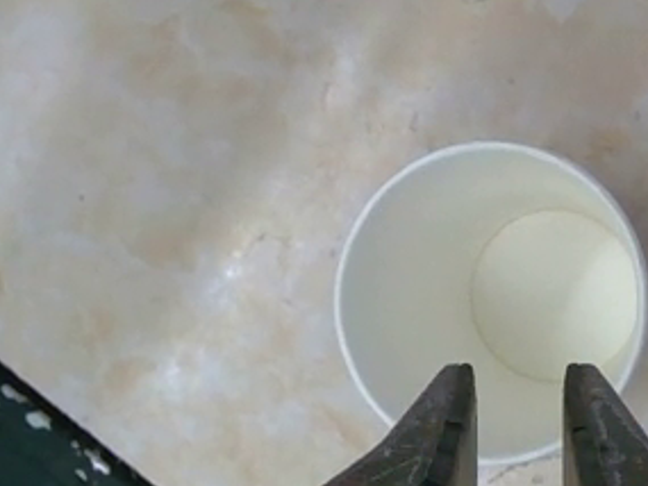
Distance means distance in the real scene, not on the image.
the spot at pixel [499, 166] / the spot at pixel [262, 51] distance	5.8 inches
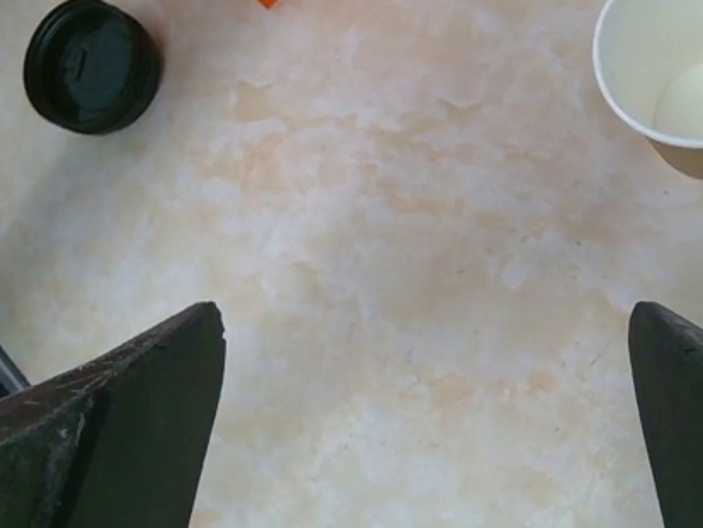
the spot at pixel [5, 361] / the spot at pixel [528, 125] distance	15.6 inches
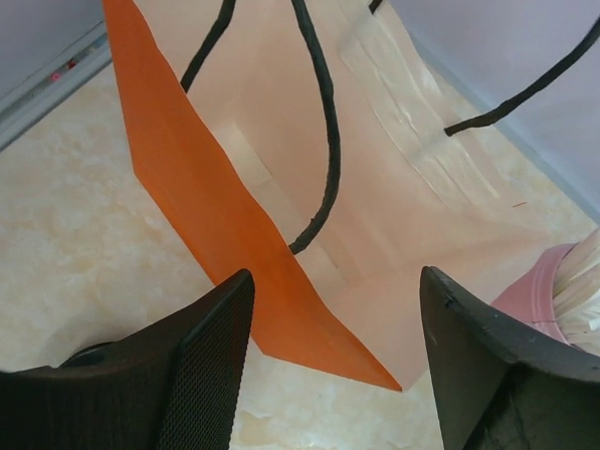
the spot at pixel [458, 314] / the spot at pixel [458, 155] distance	5.7 inches
